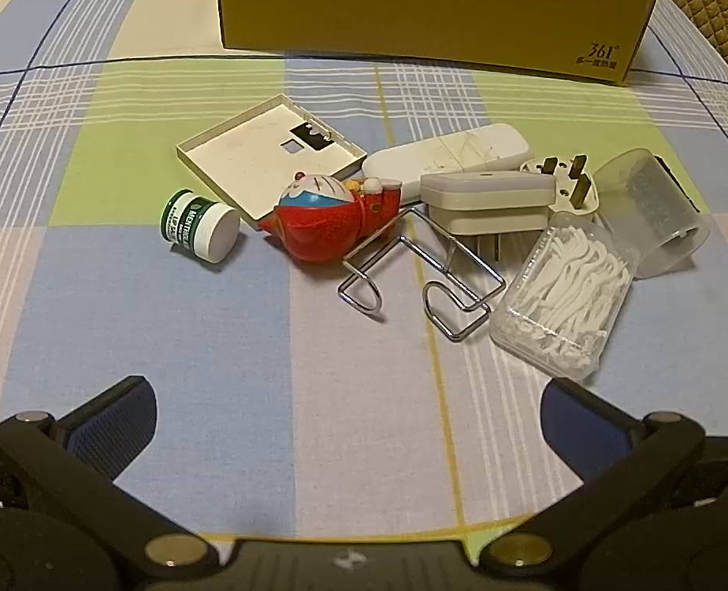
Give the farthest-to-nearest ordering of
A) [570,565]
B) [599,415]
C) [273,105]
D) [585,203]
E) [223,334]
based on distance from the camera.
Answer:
[273,105]
[585,203]
[223,334]
[599,415]
[570,565]

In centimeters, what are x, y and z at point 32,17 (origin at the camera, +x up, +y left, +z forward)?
(25.5, 31.3, 44.4)

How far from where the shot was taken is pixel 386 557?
63mm

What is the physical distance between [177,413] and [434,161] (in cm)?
20.9

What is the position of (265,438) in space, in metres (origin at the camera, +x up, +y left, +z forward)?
(-0.066, 0.045, 0.261)

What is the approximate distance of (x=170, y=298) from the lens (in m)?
0.298

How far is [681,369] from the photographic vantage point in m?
0.295

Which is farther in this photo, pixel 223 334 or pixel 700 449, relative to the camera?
pixel 223 334

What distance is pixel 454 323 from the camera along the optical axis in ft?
0.996

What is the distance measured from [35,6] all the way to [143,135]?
256 mm

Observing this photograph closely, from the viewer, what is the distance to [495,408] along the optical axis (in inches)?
10.93

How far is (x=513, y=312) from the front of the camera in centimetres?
28.4

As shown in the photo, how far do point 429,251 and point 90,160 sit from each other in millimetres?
227

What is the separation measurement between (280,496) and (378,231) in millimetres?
141

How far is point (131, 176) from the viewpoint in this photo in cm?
34.6

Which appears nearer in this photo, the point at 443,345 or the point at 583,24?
the point at 443,345

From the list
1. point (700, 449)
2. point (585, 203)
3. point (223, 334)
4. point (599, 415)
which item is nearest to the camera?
point (700, 449)

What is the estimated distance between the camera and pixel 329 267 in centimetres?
31.7

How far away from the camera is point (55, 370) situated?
0.266 meters

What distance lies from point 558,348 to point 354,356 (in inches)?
3.97

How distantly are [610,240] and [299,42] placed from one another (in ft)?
0.886

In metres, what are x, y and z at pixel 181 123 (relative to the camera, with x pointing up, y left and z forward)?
(0.116, 0.125, 0.377)

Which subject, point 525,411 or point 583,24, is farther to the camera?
point 583,24
